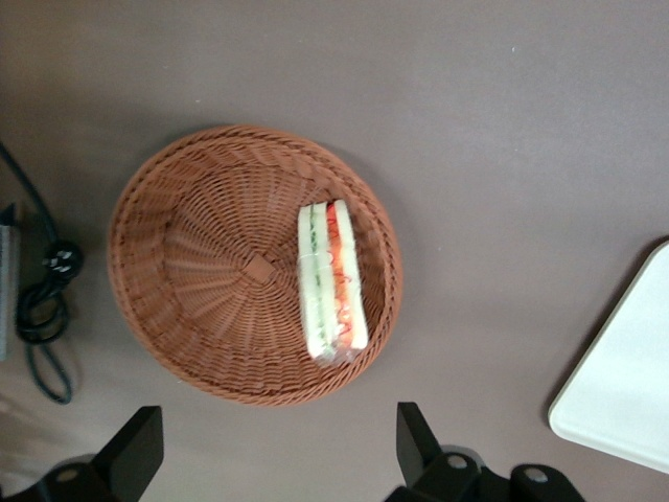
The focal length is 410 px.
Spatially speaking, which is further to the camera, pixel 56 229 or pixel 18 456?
pixel 18 456

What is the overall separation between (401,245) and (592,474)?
38.6cm

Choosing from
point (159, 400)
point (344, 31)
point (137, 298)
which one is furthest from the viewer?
point (159, 400)

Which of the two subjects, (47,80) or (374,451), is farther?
(374,451)

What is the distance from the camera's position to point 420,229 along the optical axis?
0.42 meters

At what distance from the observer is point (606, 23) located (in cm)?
34.8

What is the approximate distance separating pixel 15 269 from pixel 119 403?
8.84 inches

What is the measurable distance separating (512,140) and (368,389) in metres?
0.32

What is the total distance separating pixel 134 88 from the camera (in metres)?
0.39

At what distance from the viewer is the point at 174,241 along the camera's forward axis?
42.8 cm

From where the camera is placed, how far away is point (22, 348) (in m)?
0.51

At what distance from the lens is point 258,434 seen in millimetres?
522

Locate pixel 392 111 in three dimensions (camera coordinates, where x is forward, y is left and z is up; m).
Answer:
(0.384, -0.052, 0.137)

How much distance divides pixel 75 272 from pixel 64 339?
107mm

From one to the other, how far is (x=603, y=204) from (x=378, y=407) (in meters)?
0.33

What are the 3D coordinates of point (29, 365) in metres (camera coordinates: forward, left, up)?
(0.506, 0.386, -0.137)

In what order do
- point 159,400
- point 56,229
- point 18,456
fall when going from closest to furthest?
point 56,229, point 159,400, point 18,456

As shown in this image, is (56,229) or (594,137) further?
(56,229)

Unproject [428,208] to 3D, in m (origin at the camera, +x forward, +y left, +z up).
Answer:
(0.411, -0.092, 0.048)

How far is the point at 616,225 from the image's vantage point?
0.40 m

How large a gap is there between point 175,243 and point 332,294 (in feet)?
0.63

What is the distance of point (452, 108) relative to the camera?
0.38m

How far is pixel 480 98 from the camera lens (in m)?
0.38
